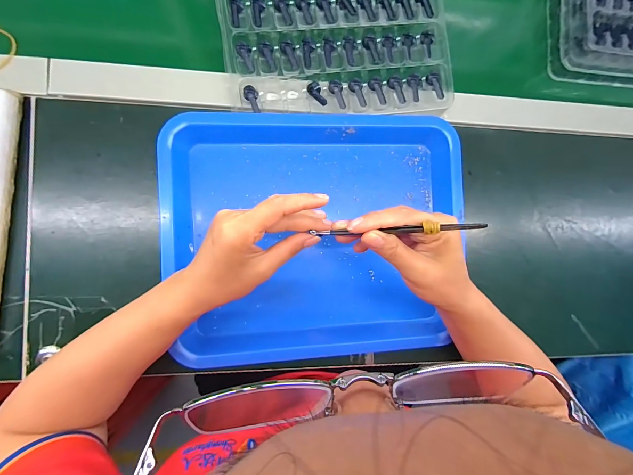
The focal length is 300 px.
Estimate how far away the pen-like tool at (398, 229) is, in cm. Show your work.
Opposite edges: (311, 234), (487, 226)
Actual size parallel to the image plane ≈ 14.0 cm
Size in pixels = √((487 - 311)² + (234 - 226)²) = 176 px
Depth = focal length × actual size / size in pixels = 300 × 14.0 / 176 = 23.9 cm
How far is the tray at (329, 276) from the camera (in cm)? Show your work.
Opposite edges: (159, 215), (464, 215)
Actual size parallel to the image plane ≈ 34.4 cm
Size in pixels = 464 - 159 = 305 px
Depth = focal length × actual size / size in pixels = 300 × 34.4 / 305 = 33.8 cm
